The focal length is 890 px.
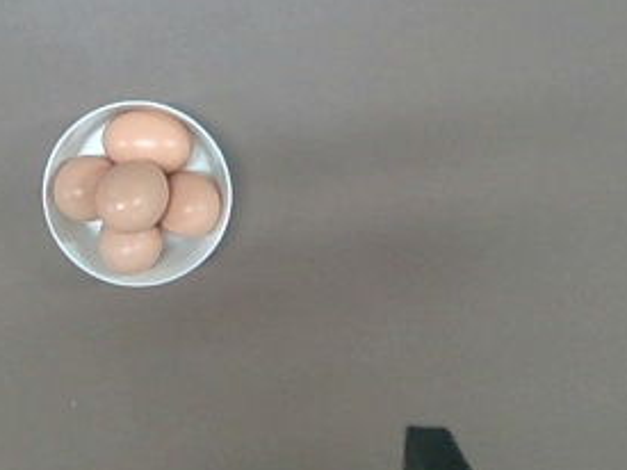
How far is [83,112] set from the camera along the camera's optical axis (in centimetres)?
57.6

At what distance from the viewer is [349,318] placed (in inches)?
24.84

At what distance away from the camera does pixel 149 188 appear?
0.53 m

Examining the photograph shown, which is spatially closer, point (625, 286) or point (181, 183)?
point (181, 183)

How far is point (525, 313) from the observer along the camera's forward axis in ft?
2.11

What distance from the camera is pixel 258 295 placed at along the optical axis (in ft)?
2.04

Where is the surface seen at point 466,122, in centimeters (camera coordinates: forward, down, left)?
(60.5, -7.7, -10.2)

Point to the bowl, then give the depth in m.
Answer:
(58, 224), 0.555 m

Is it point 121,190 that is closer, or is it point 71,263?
point 121,190

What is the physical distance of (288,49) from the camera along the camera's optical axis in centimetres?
58.0

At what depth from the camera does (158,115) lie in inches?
21.72

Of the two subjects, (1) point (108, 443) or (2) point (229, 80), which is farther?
(1) point (108, 443)

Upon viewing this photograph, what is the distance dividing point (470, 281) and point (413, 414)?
103 millimetres

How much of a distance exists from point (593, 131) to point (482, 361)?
176 millimetres

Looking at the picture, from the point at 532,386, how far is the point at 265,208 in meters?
0.23

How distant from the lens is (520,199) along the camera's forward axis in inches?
24.50

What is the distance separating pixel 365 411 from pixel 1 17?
14.60 inches

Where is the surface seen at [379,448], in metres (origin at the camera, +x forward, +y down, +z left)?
(0.655, 0.148, -0.044)
